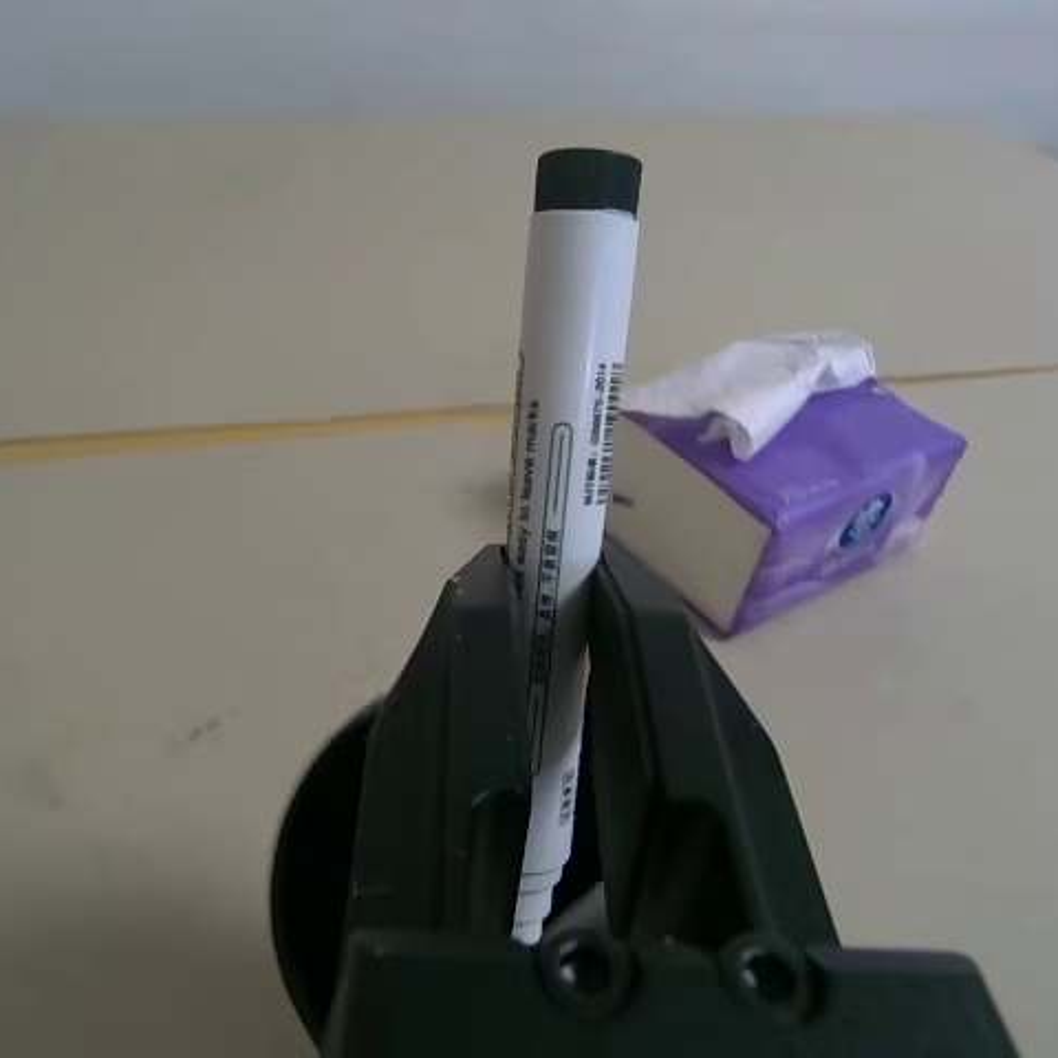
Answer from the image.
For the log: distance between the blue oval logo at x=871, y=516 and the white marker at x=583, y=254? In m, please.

0.26m

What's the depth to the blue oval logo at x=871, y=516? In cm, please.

33cm

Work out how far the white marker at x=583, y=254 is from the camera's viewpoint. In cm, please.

11cm

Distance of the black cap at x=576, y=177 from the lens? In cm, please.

11cm

